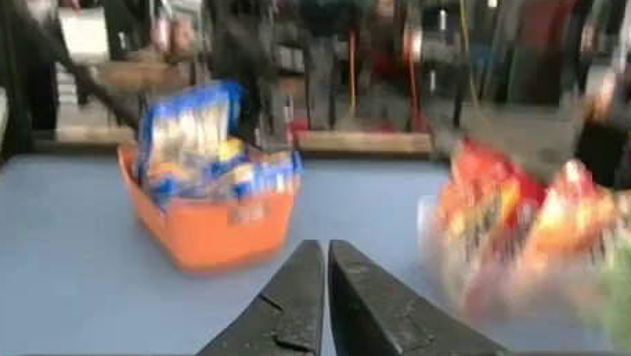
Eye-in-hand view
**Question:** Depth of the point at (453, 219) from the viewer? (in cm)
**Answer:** The point at (453, 219) lies at roughly 40.2 centimeters from the camera.

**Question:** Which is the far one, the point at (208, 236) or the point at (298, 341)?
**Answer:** Of the point at (208, 236) and the point at (298, 341), the one sitting further away is the point at (208, 236).

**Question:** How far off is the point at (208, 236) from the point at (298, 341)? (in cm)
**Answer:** The actual distance between the point at (298, 341) and the point at (208, 236) is close to 35.9 centimeters.

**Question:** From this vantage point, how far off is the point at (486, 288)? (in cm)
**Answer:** Measured from the camera, the point at (486, 288) is 39.1 centimeters away.

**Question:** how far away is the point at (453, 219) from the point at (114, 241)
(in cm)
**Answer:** The distance from the point at (114, 241) to the point at (453, 219) is 32.2 centimeters.

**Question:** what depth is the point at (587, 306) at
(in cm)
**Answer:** Along the camera's viewing axis, the point at (587, 306) is 40.1 centimeters out.

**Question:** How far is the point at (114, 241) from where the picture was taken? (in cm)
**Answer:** The depth at the point at (114, 241) is 43.6 centimeters.

